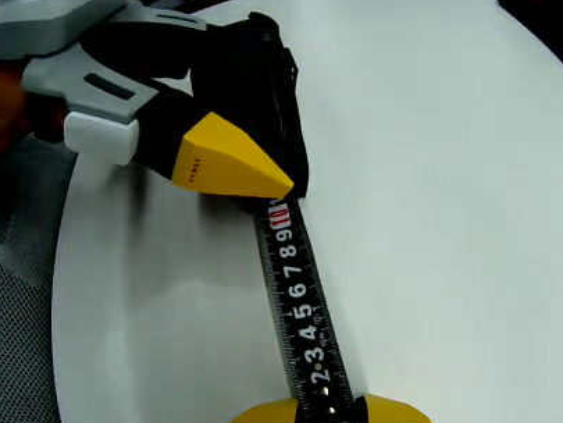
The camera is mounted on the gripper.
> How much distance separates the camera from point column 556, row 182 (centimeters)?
roughly 13.8 cm
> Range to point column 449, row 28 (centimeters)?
roughly 23.8 cm
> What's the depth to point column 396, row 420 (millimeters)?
roughly 70 mm
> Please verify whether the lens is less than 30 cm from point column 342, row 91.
yep
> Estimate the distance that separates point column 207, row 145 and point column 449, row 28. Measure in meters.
roughly 0.298 m
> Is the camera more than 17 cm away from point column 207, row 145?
nope
